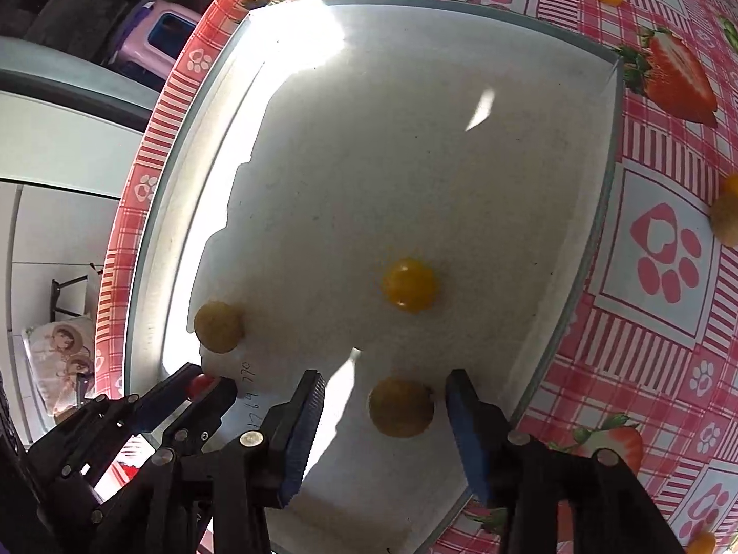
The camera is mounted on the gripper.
1. How about the shiny yellow-orange tomato at (409, 283), does it exceed 9 millimetres across? Write 1 for yes and 0 for no.
1
2. The shiny yellow-orange tomato at (409, 283) and the white tray at (353, 135): which one is nearer to the camera?
the shiny yellow-orange tomato
